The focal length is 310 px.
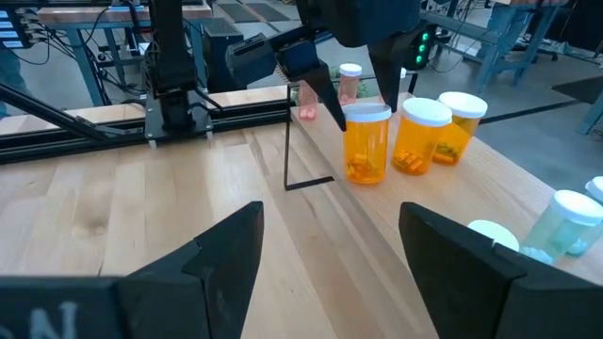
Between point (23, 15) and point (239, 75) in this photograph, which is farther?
point (23, 15)

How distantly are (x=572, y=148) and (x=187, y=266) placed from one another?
3.009 meters

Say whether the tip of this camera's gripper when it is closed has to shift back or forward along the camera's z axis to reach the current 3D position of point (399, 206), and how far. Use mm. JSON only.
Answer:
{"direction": "forward", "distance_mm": 160}

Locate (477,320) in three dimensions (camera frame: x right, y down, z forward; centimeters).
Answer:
(3.9, 3.4, 6.7)

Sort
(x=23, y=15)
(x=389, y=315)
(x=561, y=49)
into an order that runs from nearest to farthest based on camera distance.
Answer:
1. (x=389, y=315)
2. (x=23, y=15)
3. (x=561, y=49)

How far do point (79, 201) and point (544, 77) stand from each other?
4570 mm

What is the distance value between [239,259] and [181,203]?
16.61 inches

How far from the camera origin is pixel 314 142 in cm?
35.8

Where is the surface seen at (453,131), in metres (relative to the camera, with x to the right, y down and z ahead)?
(0.155, -0.036, 0.309)

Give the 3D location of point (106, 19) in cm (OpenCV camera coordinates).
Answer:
(-99.8, -75.9, 154.6)

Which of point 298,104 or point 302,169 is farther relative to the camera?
point 302,169

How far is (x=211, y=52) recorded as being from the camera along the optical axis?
7.482ft

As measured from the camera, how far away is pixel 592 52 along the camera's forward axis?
4135mm

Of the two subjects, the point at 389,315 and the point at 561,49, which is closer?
the point at 389,315

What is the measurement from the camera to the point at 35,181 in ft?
1.604

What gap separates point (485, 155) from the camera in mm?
344

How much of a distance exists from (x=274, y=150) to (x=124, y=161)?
0.271 metres

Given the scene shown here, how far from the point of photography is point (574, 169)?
202.4 centimetres

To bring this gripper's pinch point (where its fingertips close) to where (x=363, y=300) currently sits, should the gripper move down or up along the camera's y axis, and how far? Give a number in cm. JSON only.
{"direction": "down", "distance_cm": 13.7}

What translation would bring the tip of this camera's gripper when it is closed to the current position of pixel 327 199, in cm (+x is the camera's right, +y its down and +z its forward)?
(3.1, 3.3, 38.1)

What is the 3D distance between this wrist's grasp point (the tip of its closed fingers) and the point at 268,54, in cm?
14.5

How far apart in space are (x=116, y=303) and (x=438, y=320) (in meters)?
0.080

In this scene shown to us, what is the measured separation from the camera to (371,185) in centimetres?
29.3

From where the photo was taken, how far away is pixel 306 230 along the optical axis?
435mm

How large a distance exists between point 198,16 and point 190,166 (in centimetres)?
140.7

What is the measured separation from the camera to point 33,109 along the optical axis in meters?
0.484

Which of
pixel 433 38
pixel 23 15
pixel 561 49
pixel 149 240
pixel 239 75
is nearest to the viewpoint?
pixel 239 75
